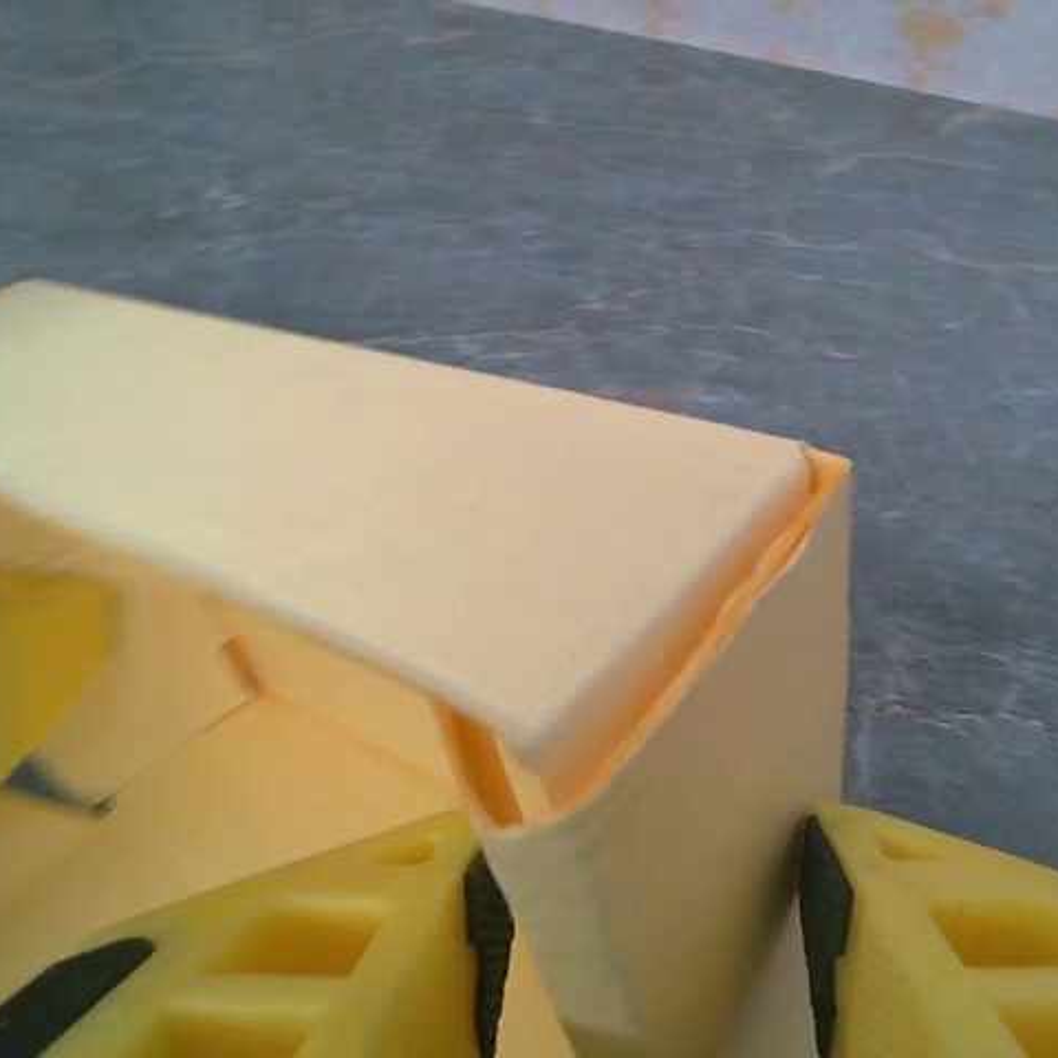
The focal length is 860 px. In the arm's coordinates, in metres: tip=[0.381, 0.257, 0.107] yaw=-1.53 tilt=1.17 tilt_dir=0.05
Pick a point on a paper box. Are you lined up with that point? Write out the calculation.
Paper box: pixel (413, 589)
Going straight down, the gripper lands at: (658, 845)
Gap right in the image ~ -0.019 m
Gap up in the image ~ 0.007 m
Image right, in the arm's axes = (cos(yaw), sin(yaw)) = (cos(-1.53), sin(-1.53)) = (0.041, -0.999)
Image up, in the arm's axes = (-sin(yaw), cos(yaw)) = (0.999, 0.041)
Move = gap right * image right + gap up * image up = -0.019 * (0.041, -0.999) + 0.007 * (0.999, 0.041) = (0.006, 0.019) m
Goal = tip + move = (0.381, 0.257) + (0.006, 0.019) = (0.387, 0.276) m
Distance to move = sqrt(0.006**2 + 0.019**2) = 0.01992 m
Lined up (within 0.02 m)? 0.01992 < 0.02, so yes
